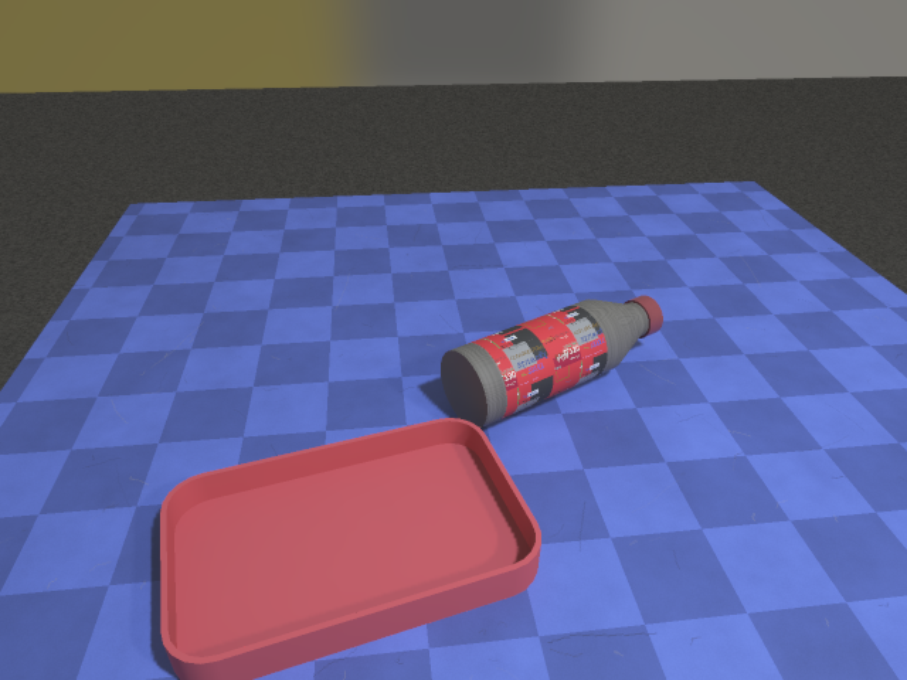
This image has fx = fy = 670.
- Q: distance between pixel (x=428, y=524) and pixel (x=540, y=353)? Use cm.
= 12.9
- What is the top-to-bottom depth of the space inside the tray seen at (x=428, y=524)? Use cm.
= 1.8
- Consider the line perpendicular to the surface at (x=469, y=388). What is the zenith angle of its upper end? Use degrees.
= 90
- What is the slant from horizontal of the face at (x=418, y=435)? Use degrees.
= 89
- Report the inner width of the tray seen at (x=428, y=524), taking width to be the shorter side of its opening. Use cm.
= 10.9
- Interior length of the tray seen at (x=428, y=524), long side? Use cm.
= 17.6
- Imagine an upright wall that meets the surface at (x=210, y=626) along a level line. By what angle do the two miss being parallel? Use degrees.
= 90
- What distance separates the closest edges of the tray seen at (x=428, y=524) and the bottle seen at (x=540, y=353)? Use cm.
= 0.9
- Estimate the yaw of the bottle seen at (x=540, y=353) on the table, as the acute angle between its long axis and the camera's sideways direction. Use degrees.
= 34
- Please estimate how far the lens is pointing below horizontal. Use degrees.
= 34
